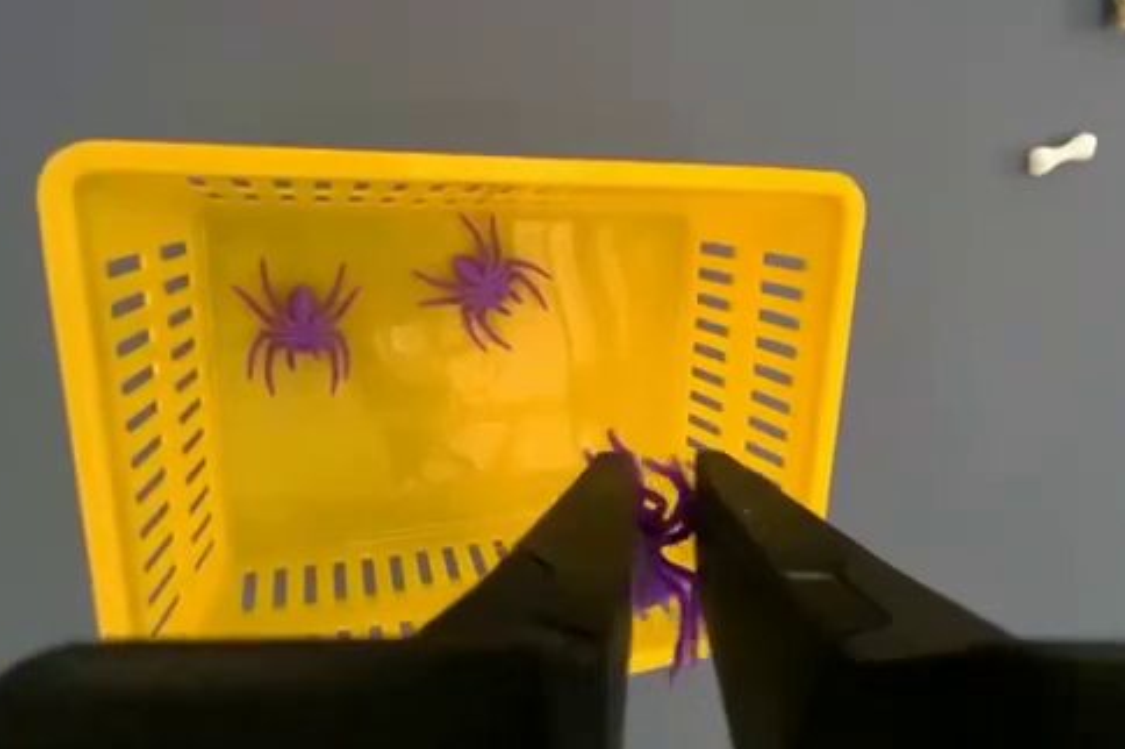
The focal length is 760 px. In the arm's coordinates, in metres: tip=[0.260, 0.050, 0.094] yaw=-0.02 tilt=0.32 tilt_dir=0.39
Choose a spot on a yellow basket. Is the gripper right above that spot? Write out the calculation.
Yellow basket: at (452, 382)
Going straight down, the gripper lands at: (518, 351)
Gap right in the image ~ -0.018 m
Gap up in the image ~ -0.007 m
Image right, in the arm's axes = (cos(yaw), sin(yaw)) = (cos(-0.02), sin(-0.02)) = (1.000, -0.020)
Image up, in the arm's axes = (-sin(yaw), cos(yaw)) = (0.020, 1.000)
Move = gap right * image right + gap up * image up = -0.018 * (1.000, -0.020) + (-0.007) * (0.020, 1.000) = (-0.018, -0.007) m
New position = tip + move = (0.260, 0.050) + (-0.018, -0.007) = (0.242, 0.043) m
Length of the move = sqrt((-0.018)**2 + (-0.007)**2) = 0.019 m
Lined up (within 0.02 m)? 0.019 < 0.02, so yes
